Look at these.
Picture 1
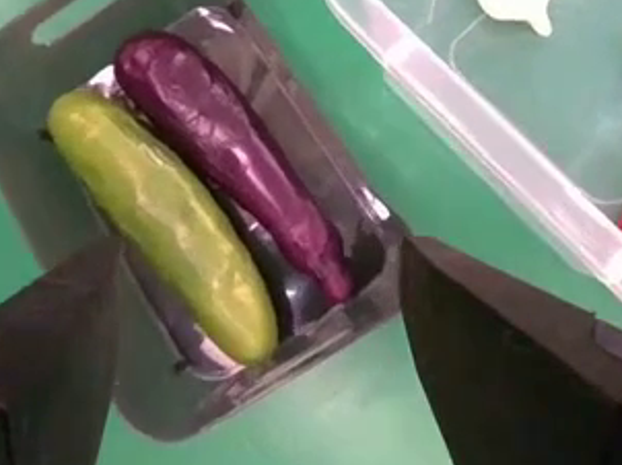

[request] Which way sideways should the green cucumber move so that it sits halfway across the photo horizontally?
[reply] Right.
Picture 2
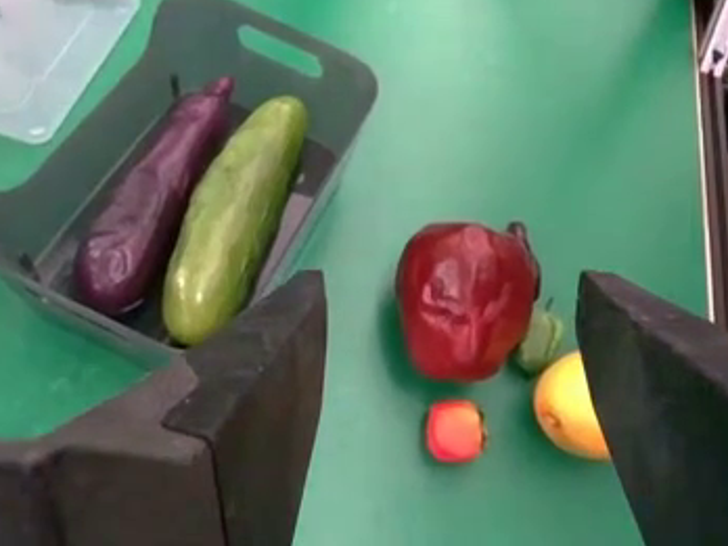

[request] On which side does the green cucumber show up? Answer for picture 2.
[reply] Left.
